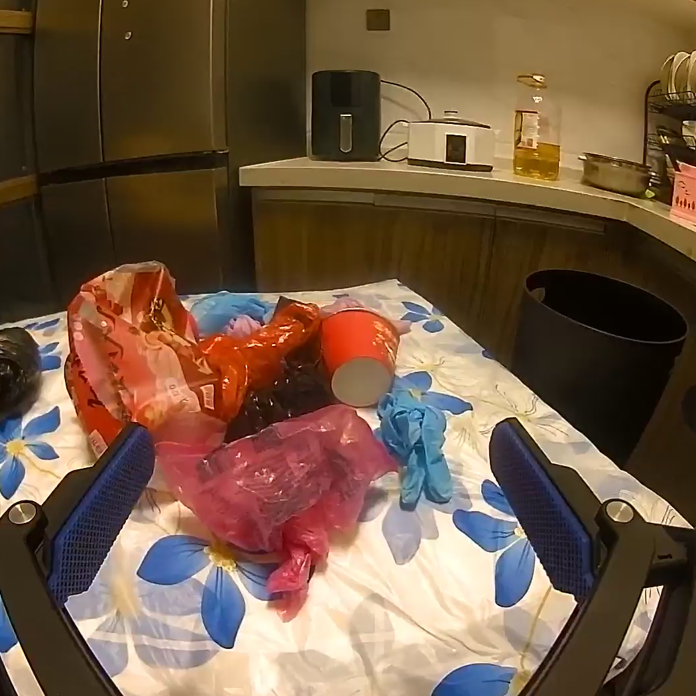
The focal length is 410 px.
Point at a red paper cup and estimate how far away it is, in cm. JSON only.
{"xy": [360, 342], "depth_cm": 34.8}
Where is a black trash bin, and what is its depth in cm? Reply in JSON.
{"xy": [596, 345], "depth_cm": 33.3}
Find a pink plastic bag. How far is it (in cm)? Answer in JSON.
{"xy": [283, 488], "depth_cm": 19.7}
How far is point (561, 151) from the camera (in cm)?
121.8
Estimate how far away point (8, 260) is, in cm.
108.3
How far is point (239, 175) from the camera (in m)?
1.006
